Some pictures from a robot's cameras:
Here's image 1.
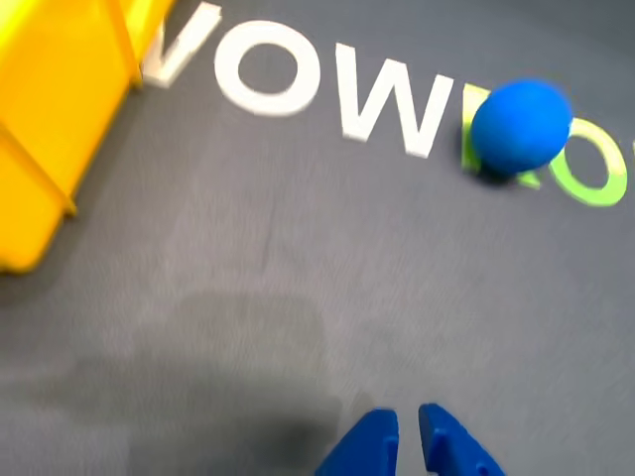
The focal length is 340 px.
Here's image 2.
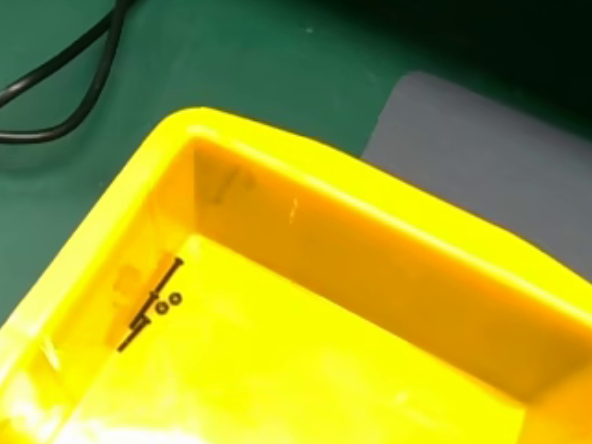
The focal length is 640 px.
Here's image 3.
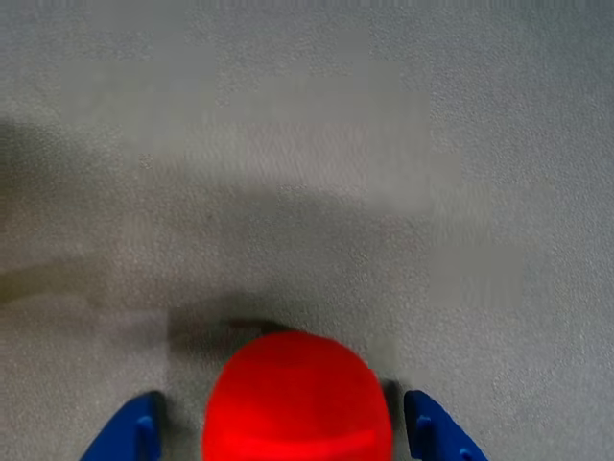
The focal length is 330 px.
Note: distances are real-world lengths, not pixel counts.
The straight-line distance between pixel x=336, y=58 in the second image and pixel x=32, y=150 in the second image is 139 mm.
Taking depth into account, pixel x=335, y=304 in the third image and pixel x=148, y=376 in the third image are 57 mm apart.
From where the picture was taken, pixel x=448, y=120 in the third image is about 119 mm away.
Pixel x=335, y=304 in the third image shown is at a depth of 103 mm.
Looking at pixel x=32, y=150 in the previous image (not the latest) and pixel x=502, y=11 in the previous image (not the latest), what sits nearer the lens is pixel x=32, y=150 in the previous image (not the latest).
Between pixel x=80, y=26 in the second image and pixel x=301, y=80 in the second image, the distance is 100 mm.
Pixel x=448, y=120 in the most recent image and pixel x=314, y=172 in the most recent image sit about 53 mm from each other.
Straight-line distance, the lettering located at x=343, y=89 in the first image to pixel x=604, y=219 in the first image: 153 mm.
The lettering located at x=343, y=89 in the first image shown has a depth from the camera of 176 mm.
